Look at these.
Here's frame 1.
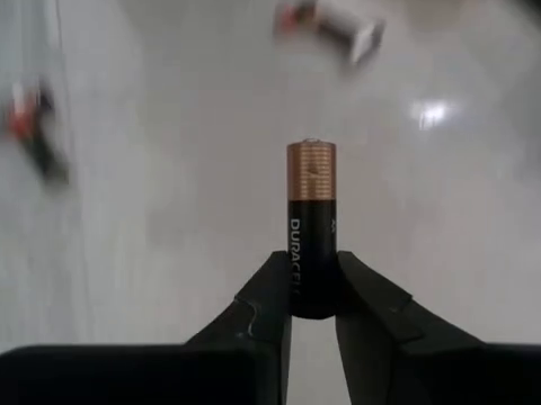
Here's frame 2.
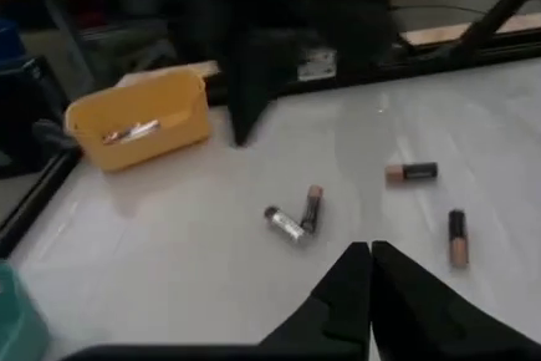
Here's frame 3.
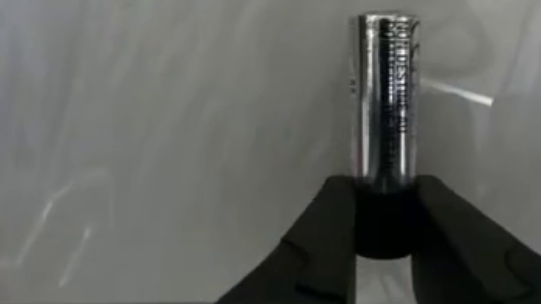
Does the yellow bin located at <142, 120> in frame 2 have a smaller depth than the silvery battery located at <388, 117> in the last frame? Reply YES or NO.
NO

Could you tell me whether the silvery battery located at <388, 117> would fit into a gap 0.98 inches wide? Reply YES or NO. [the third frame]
YES

